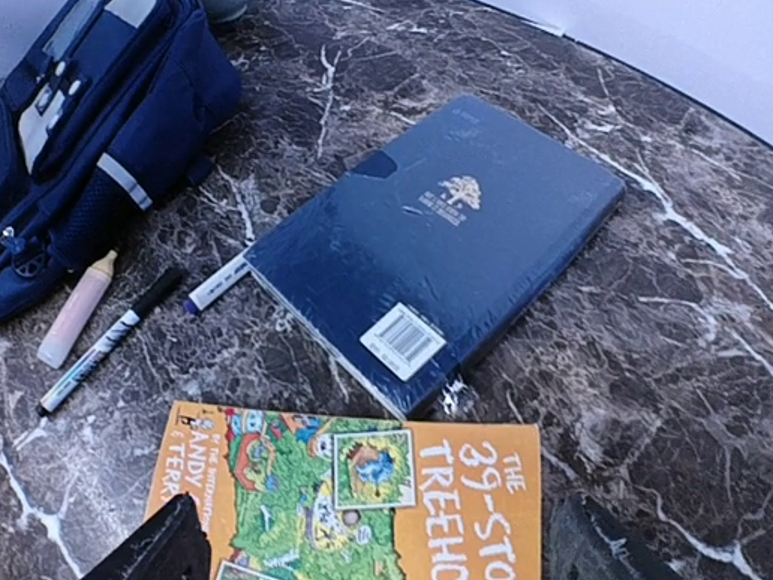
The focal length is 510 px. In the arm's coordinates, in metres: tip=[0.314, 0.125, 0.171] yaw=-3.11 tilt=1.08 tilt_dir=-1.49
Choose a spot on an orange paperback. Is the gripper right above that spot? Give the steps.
Orange paperback: pixel (408, 523)
Where the gripper would land: (409, 565)
Gap right in the picture: about 0.000 m
Gap up in the picture: about 0.020 m
Picture right, in the arm's axes = (cos(yaw), sin(yaw)) = (cos(-3.11), sin(-3.11)) = (-1.000, -0.032)
Picture up, in the arm's axes = (-sin(yaw), cos(yaw)) = (0.032, -1.000)
Move = gap right * picture right + gap up * picture up = 0.000 * (-1.000, -0.032) + 0.020 * (0.032, -1.000) = (0.001, -0.020) m
Target = tip + move = (0.314, 0.125) + (0.001, -0.020) = (0.315, 0.105) m
Length of the move = sqrt(0.001^2 + (-0.020)^2) = 0.02002 m
Lined up (within 0.02 m)? 0.02002 >= 0.02, so no
